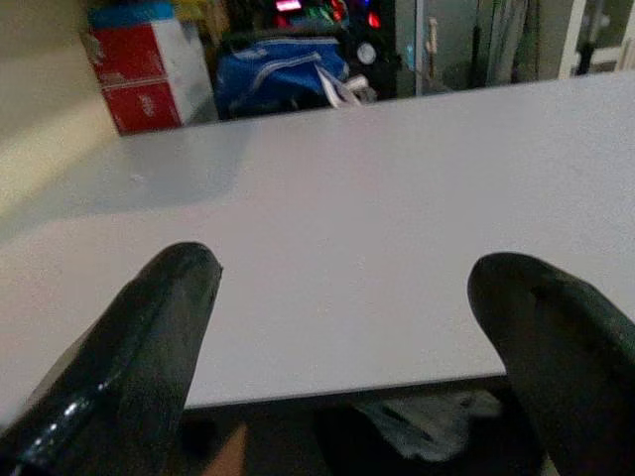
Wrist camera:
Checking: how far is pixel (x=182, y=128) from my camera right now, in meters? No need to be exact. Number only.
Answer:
0.83
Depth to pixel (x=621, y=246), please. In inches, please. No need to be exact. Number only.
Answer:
12
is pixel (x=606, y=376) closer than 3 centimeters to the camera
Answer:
Nope
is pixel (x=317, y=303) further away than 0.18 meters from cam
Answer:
Yep
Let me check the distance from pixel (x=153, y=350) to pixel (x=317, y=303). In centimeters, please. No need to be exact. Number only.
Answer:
24
